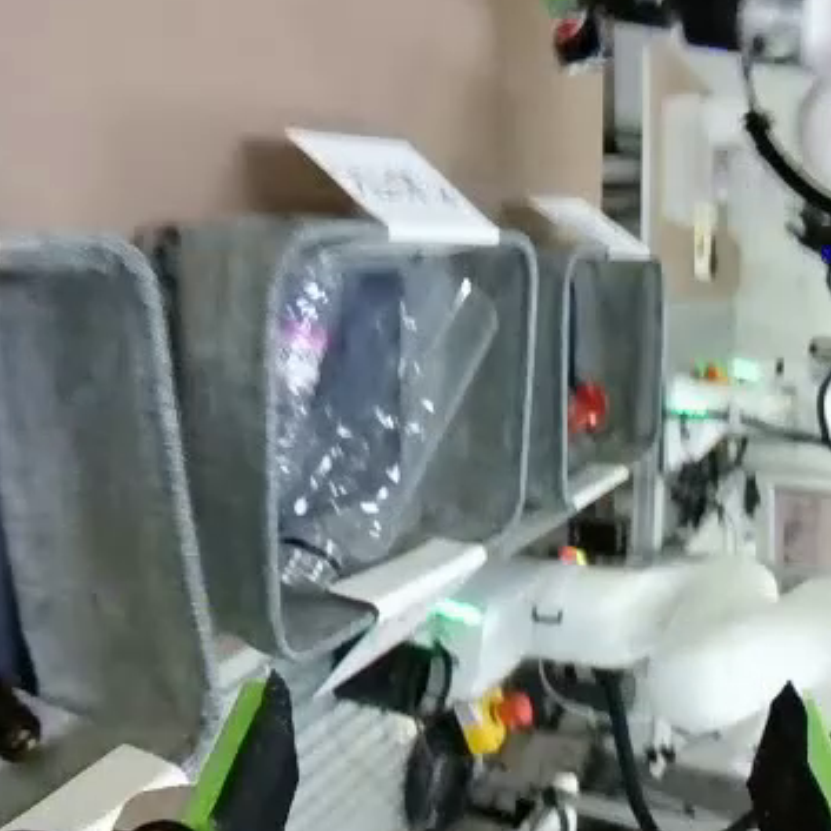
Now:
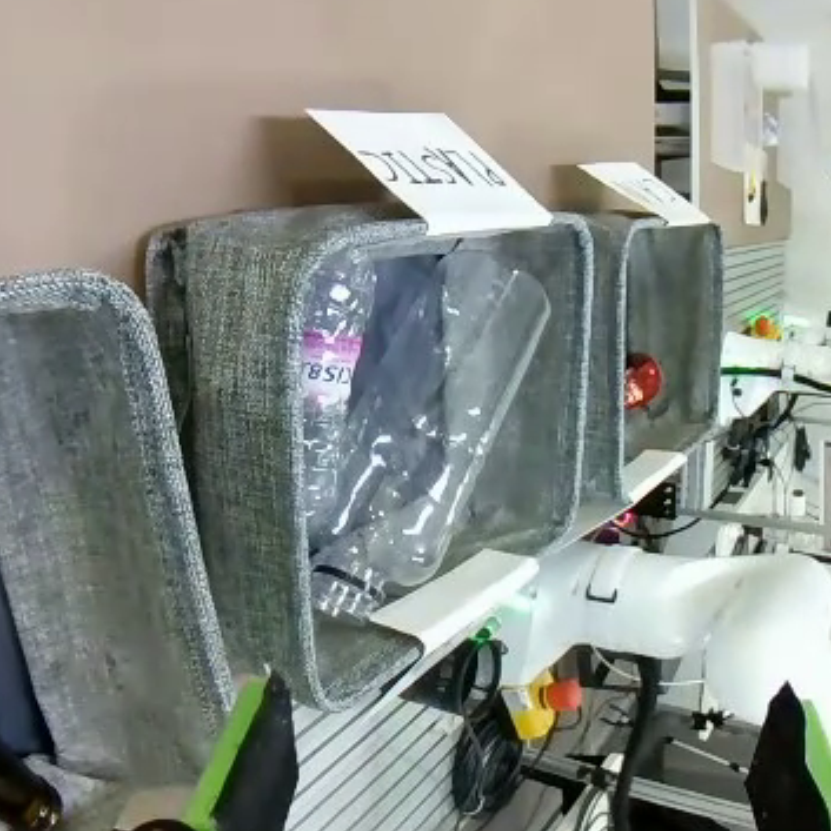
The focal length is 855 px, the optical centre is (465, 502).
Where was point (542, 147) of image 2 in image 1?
[496, 182]
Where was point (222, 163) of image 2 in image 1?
[210, 172]
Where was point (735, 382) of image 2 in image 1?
[684, 425]
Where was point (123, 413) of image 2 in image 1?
[125, 364]
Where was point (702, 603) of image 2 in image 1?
[648, 611]
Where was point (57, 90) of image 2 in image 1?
[74, 95]
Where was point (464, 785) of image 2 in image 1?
[416, 799]
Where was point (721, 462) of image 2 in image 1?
[671, 506]
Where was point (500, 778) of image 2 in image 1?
[451, 793]
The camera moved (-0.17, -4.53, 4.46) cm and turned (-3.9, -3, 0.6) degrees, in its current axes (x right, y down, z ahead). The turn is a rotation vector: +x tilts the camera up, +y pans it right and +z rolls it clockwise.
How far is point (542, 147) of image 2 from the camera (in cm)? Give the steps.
In image 1: (496, 182)
Lens distortion: too large to triangulate
Depth ~ 66.8 cm
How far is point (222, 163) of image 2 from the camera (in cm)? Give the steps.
In image 1: (210, 172)
Lens distortion: too large to triangulate
Depth ~ 38.6 cm
